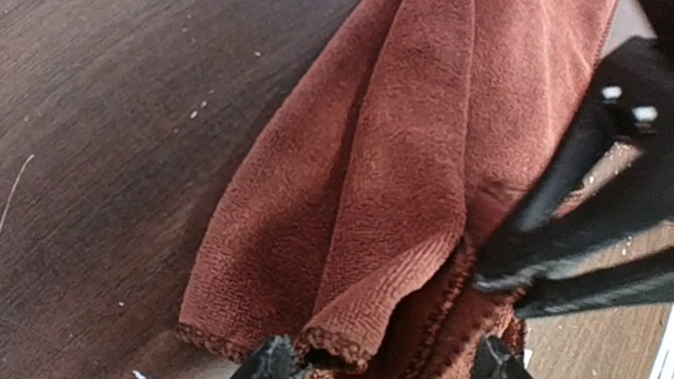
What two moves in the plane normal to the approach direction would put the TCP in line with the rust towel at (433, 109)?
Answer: 2 cm right / 3 cm up
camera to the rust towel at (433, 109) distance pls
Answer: 16 cm
